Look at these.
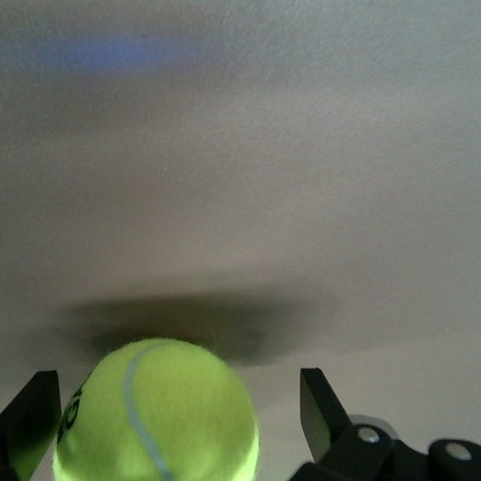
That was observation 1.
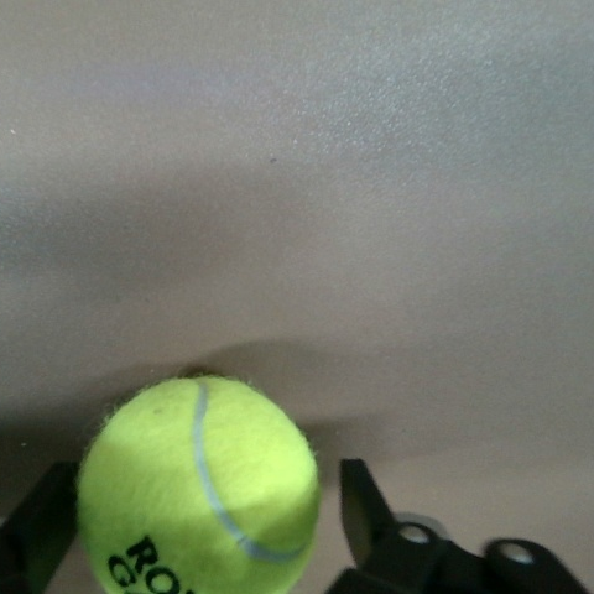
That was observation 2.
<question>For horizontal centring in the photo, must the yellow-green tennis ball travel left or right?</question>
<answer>right</answer>
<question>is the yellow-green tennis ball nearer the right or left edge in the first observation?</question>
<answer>left</answer>
